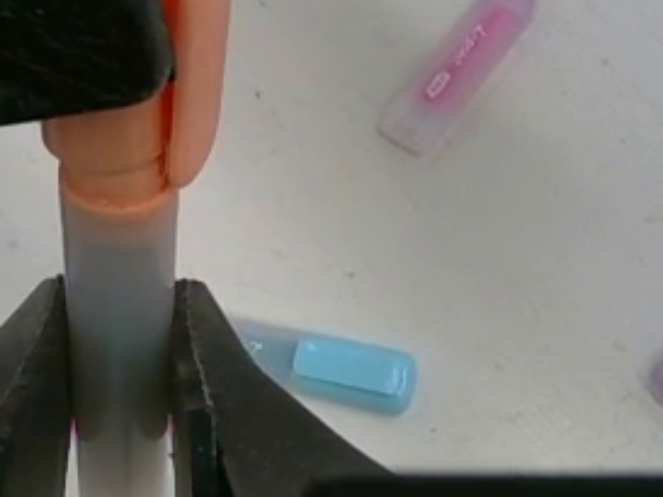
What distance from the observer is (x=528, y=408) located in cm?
37.6

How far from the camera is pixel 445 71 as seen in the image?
1.341 ft

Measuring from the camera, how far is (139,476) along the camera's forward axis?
0.14m

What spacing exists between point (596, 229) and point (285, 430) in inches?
12.72

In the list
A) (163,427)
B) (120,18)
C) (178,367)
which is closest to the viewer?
(120,18)

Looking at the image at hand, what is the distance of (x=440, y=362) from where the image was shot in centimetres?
38.5

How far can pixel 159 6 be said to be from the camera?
8.3cm

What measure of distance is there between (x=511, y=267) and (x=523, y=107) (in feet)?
0.23

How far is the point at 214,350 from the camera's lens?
11.3cm

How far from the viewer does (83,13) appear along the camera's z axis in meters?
0.08

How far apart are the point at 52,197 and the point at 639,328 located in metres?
0.25

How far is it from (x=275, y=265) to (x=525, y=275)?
99mm

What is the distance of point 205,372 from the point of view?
0.10 metres

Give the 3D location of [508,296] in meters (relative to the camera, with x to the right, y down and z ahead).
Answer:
(0.067, 0.019, 0.389)

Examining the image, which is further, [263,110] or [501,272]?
[263,110]

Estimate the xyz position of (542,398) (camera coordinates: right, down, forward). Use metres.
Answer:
(0.077, 0.056, 0.377)

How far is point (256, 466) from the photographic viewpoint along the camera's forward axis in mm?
79

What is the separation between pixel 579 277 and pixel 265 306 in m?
0.12

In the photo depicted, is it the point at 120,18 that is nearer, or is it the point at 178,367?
the point at 120,18

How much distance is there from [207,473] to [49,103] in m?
0.04

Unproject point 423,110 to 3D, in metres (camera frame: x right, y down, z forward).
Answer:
(0.037, -0.058, 0.406)

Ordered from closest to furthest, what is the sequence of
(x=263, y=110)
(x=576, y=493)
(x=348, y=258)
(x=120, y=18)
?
(x=576, y=493), (x=120, y=18), (x=348, y=258), (x=263, y=110)

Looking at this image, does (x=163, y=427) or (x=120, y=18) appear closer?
(x=120, y=18)
